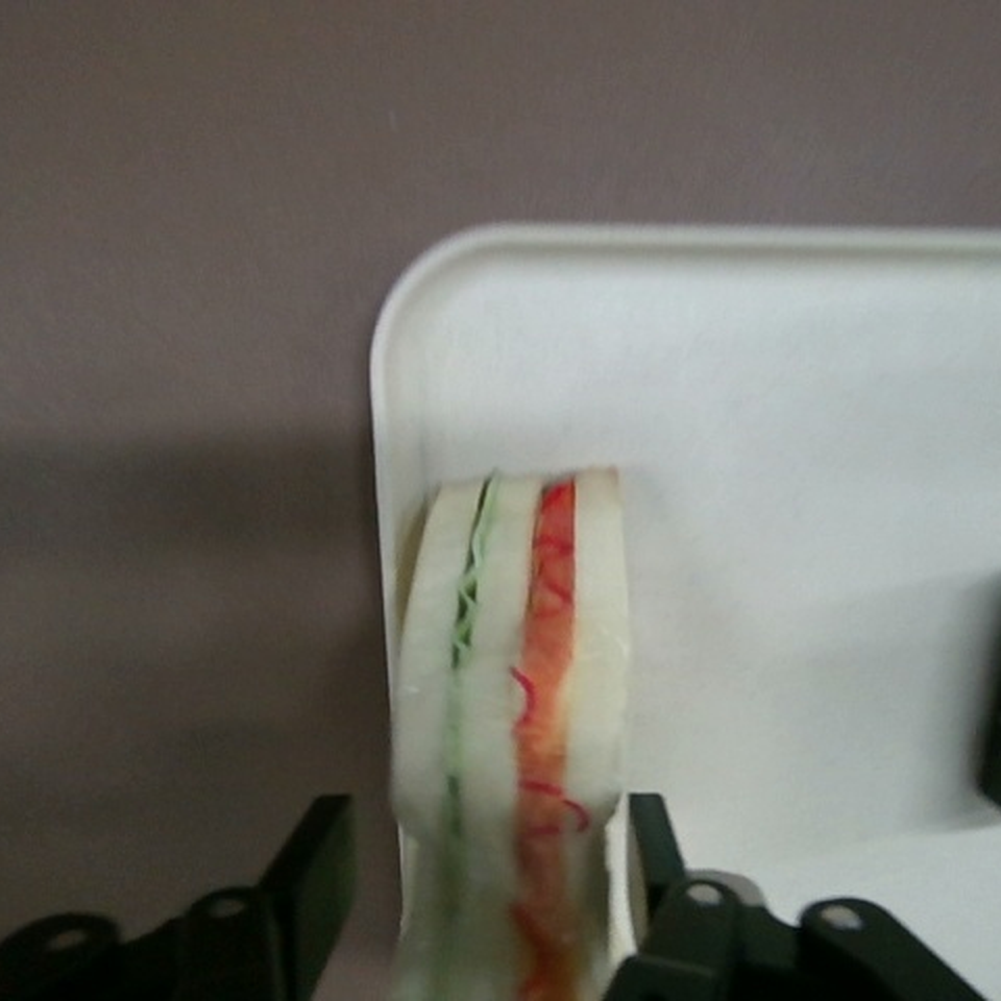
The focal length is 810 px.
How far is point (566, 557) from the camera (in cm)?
17.0
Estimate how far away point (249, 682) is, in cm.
21.4
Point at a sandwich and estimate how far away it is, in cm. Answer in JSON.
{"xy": [511, 730], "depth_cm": 14.9}
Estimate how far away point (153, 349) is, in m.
0.200
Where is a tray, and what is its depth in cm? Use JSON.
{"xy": [801, 418], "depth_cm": 22.3}
